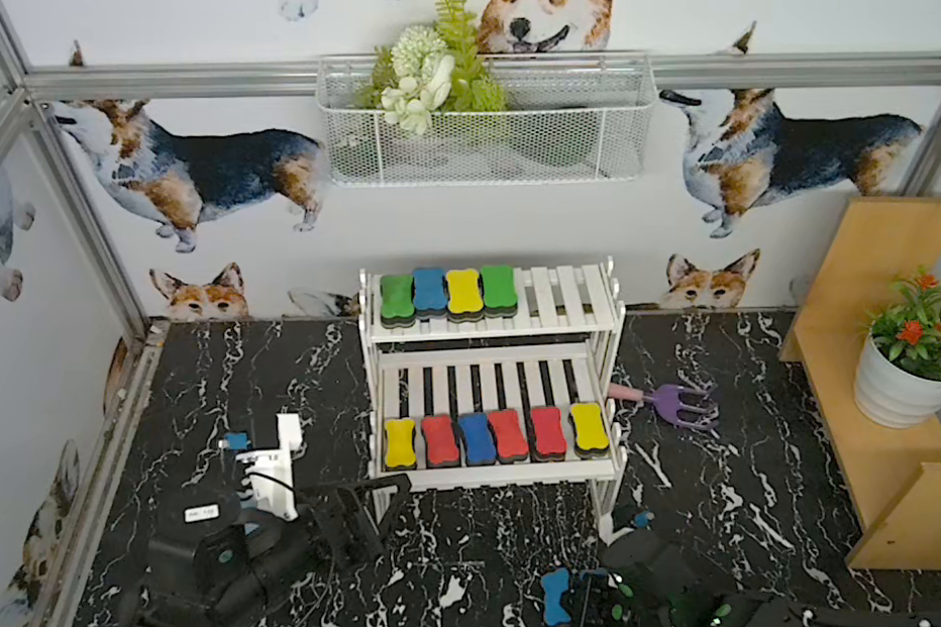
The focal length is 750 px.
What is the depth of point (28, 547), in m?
0.963
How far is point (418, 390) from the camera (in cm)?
98.3
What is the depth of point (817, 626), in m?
0.585
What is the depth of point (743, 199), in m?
1.124
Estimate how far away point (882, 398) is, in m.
0.961
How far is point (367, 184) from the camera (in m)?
0.932
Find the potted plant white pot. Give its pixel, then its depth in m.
(924, 343), 0.901 m
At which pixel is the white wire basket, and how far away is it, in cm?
(557, 104), 95.5 cm
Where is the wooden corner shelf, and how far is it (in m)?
(916, 506), 0.831 m
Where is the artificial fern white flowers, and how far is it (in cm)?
(425, 73), 80.6 cm
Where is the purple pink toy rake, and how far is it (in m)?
(672, 399), 1.131 m
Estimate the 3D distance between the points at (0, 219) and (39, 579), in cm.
46.2
